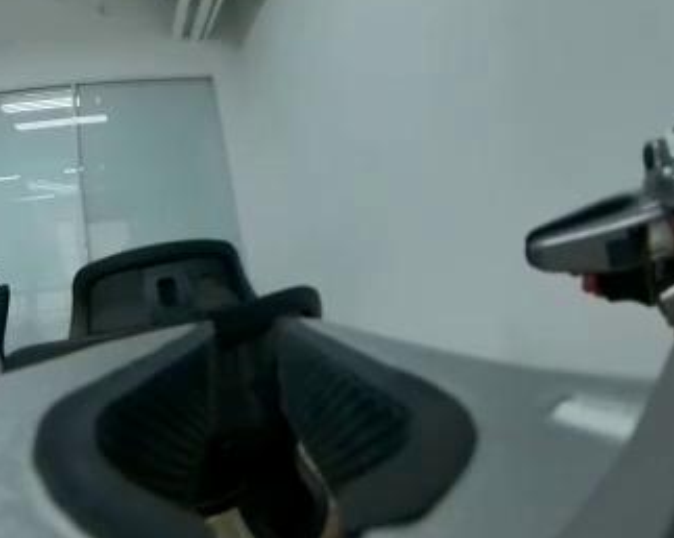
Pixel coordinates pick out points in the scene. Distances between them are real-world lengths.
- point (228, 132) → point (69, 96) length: 121 cm
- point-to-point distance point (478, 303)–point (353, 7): 127 cm
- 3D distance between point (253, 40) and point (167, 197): 133 cm
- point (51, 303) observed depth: 153 cm
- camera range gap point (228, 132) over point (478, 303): 90 cm
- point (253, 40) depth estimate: 182 cm
